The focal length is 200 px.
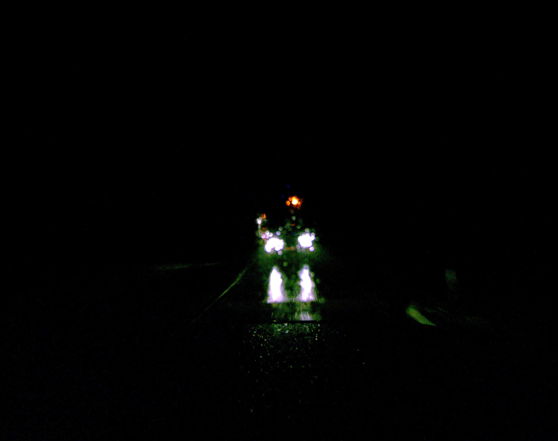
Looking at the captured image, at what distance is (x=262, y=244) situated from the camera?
16550 millimetres

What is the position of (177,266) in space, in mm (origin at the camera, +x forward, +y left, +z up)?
(7924, 4153, -1768)

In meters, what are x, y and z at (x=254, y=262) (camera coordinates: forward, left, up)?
(8.74, 1.12, -1.75)

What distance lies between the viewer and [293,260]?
9.35 metres

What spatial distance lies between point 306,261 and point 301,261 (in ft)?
0.79

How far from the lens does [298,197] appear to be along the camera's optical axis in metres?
40.8

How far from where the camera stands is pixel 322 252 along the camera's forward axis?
11330 mm

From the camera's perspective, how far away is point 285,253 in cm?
891

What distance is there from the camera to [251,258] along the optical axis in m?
9.67

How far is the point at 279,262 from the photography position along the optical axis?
358 inches

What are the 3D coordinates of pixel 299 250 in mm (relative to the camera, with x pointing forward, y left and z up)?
(9597, -966, -1342)

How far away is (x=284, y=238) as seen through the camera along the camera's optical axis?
9.80m

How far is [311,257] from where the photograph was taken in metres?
10.0

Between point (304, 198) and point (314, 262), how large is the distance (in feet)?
104
